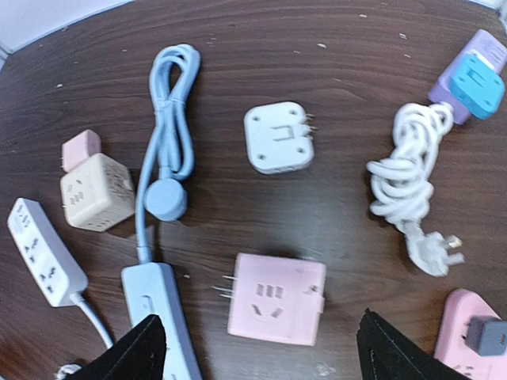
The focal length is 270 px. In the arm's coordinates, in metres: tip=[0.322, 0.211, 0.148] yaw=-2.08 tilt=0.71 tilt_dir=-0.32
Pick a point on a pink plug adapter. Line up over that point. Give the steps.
Pink plug adapter: pixel (277, 302)
Going straight down, the gripper lands at: (280, 303)
Error right in the picture ≈ -0.002 m
Error up in the picture ≈ 0.000 m
Picture right, in the arm's axes = (cos(yaw), sin(yaw)) = (cos(-2.08), sin(-2.08)) = (-0.487, -0.873)
Picture up, in the arm's axes = (-sin(yaw), cos(yaw)) = (0.873, -0.487)
Move = error right * picture right + error up * picture up = -0.002 * (-0.487, -0.873) + 0.000 * (0.873, -0.487) = (0.001, 0.002) m
Goal = tip + move = (0.322, 0.211) + (0.001, 0.002) = (0.323, 0.213) m
Distance to move = sqrt(0.001^2 + 0.002^2) = 0.002 m
Lined up already (within 0.02 m)? 0.002 < 0.02, so yes
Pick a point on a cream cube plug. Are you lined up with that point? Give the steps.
Cream cube plug: pixel (97, 189)
Going straight down, the gripper lands at: (280, 303)
Error right in the picture ≈ -0.159 m
Error up in the picture ≈ 0.086 m
Picture right, in the arm's axes = (cos(yaw), sin(yaw)) = (cos(-2.08), sin(-2.08)) = (-0.487, -0.873)
Picture up, in the arm's axes = (-sin(yaw), cos(yaw)) = (0.873, -0.487)
Move = error right * picture right + error up * picture up = -0.159 * (-0.487, -0.873) + 0.086 * (0.873, -0.487) = (0.153, 0.097) m
Goal = tip + move = (0.322, 0.211) + (0.153, 0.097) = (0.475, 0.308) m
Distance to move = sqrt(0.153^2 + 0.097^2) = 0.181 m
Lined up (within 0.02 m)? 0.181 >= 0.02, so no
